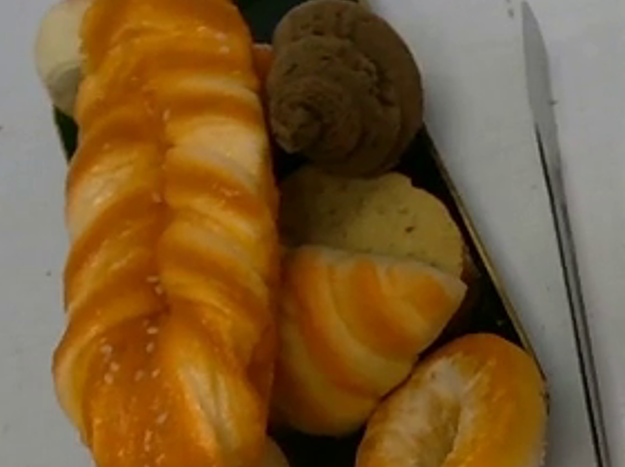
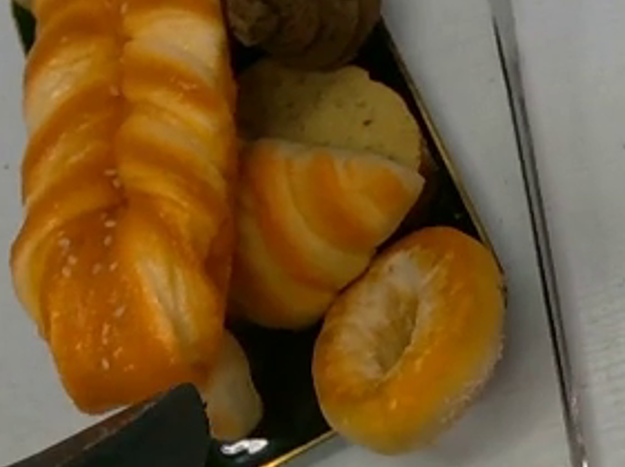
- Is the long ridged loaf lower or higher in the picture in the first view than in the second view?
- Lower.
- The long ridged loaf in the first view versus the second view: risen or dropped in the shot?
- Dropped.
